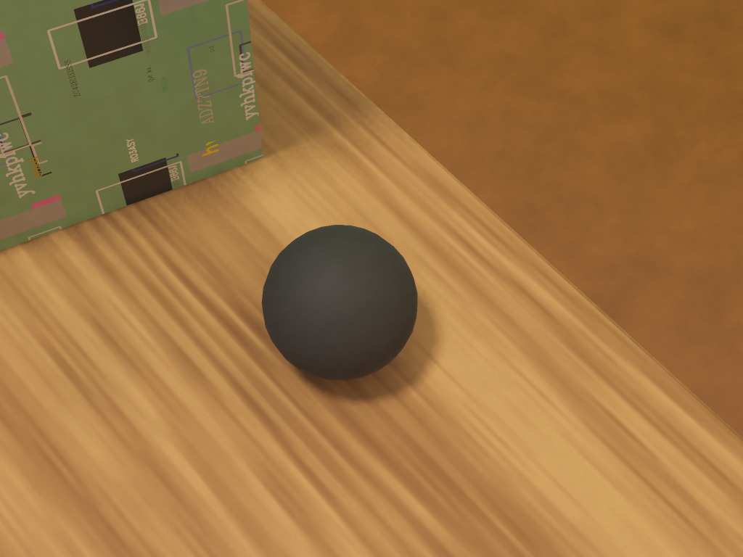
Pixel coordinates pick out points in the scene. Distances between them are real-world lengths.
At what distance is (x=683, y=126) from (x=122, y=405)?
127.3cm

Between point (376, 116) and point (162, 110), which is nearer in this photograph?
point (162, 110)

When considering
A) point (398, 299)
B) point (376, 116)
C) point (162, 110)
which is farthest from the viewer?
point (376, 116)

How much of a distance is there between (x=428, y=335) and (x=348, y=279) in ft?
0.16

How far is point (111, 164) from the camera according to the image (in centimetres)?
38.1

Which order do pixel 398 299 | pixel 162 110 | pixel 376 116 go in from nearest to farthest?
pixel 398 299, pixel 162 110, pixel 376 116

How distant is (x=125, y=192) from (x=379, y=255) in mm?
95

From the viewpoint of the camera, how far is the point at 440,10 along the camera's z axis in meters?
1.63

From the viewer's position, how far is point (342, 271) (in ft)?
1.11

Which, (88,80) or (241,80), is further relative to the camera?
(241,80)

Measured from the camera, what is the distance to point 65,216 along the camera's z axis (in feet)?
1.29

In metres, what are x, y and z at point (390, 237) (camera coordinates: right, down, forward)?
(0.006, -0.013, 0.397)

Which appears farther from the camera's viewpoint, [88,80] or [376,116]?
[376,116]

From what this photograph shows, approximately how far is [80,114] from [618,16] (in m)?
1.36

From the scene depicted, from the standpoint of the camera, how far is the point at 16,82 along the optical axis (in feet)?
1.11

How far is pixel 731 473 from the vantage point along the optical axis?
358mm

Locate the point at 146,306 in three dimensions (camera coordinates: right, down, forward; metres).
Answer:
(-0.068, 0.008, 0.383)

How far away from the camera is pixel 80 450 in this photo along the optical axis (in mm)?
359

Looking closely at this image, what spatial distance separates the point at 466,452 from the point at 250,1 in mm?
184

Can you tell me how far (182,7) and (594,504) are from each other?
0.578 feet

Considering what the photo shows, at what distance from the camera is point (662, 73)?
1.58 metres

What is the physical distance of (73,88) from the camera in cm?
34.8

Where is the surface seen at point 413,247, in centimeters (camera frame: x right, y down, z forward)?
(1.3, -1.0, 39.5)
